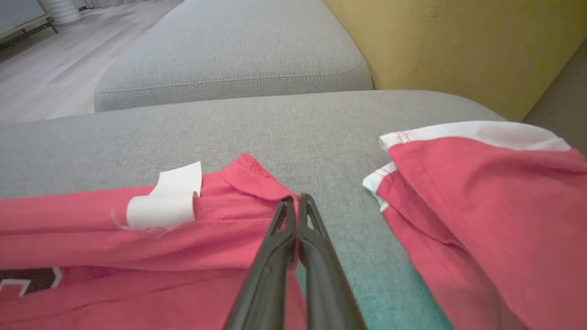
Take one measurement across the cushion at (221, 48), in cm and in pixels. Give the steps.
True size ≈ 47.9 cm
Opposite edges: (119, 57), (350, 38)
Size in the image = √((350 − 119)² + (57 − 38)²) = 232 px
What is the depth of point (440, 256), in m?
0.11
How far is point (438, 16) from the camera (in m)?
0.31
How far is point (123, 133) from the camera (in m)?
0.22
